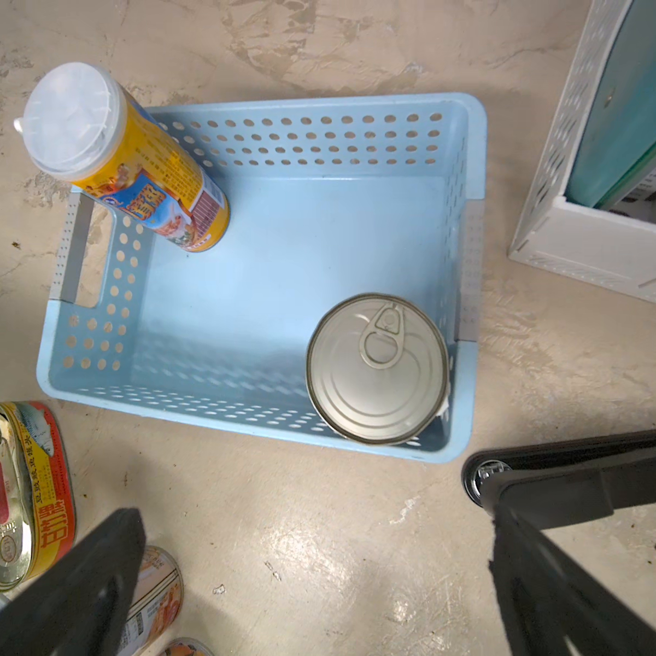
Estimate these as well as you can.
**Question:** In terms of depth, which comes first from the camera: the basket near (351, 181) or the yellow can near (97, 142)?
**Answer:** The yellow can

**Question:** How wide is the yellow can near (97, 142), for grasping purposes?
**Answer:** 6.1 cm

